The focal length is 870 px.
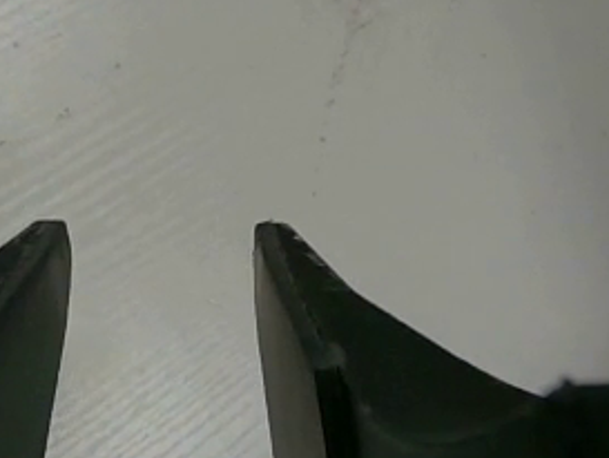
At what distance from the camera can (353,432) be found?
6.6 centimetres

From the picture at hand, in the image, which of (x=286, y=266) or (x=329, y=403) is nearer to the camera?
(x=329, y=403)

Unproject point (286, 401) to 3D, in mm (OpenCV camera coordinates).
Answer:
(-2, 19, 102)

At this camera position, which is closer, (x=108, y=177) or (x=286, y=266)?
(x=286, y=266)

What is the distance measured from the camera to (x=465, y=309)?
29.3 centimetres

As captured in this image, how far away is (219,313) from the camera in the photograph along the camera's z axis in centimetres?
23.3

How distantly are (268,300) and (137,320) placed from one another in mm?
108

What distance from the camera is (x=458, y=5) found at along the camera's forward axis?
0.305 metres

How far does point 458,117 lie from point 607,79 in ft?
0.301

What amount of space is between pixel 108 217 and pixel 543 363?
0.172 metres

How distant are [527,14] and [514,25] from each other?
1.0 centimetres

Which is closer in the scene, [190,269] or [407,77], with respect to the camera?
[190,269]

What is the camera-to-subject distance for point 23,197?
0.653ft

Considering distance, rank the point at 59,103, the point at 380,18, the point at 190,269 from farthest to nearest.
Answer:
the point at 380,18, the point at 190,269, the point at 59,103

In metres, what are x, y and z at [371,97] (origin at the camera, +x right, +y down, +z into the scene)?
(0.020, -0.041, 0.274)

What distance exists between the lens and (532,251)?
318 millimetres

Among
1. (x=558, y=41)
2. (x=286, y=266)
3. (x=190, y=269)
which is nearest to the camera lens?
(x=286, y=266)

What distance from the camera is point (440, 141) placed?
29.3 centimetres

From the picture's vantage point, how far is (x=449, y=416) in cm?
7.2

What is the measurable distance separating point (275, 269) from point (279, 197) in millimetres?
131

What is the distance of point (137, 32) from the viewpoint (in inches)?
8.73

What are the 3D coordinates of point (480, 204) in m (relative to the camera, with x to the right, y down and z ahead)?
(0.058, -0.009, 0.302)

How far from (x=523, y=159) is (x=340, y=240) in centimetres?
9.2
